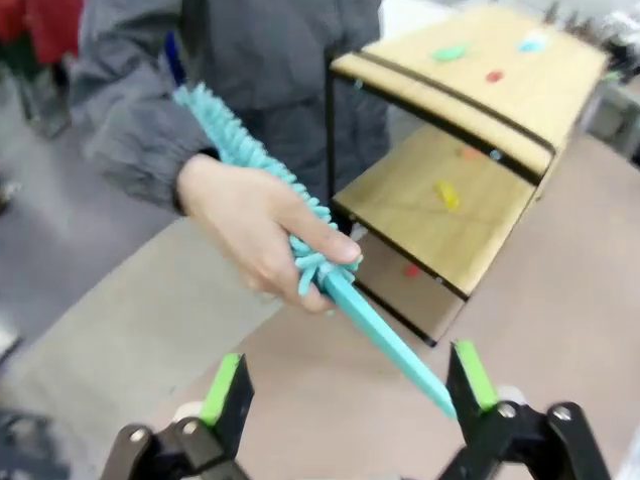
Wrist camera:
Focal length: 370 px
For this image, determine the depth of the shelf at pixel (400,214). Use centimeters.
42.4
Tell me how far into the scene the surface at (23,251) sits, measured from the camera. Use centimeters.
173.2
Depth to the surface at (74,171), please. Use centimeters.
207.6
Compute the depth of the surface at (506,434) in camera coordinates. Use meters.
0.080
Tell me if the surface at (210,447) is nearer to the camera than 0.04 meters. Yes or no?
No
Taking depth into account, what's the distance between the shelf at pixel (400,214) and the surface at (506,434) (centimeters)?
35.7
